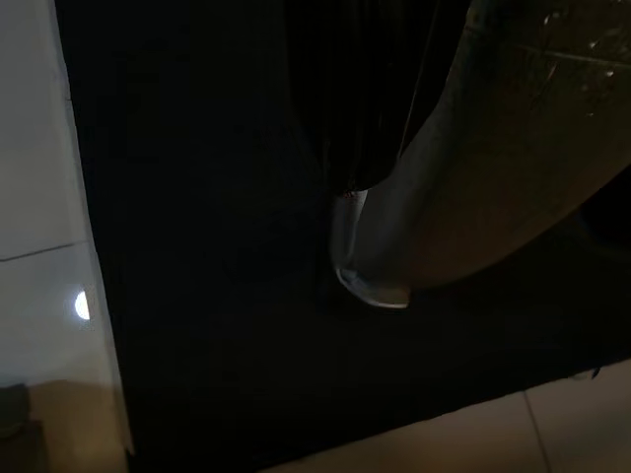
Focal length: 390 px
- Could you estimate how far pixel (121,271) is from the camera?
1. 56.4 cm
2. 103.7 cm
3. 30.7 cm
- 1. 56.4 cm
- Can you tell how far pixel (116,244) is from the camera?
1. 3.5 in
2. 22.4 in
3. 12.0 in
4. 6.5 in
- 2. 22.4 in
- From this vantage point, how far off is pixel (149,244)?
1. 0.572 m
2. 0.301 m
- 1. 0.572 m
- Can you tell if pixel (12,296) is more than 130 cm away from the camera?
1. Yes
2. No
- 2. No
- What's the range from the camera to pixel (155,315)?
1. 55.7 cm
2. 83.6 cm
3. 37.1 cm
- 1. 55.7 cm
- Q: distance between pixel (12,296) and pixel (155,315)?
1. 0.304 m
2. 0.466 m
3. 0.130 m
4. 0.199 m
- 4. 0.199 m
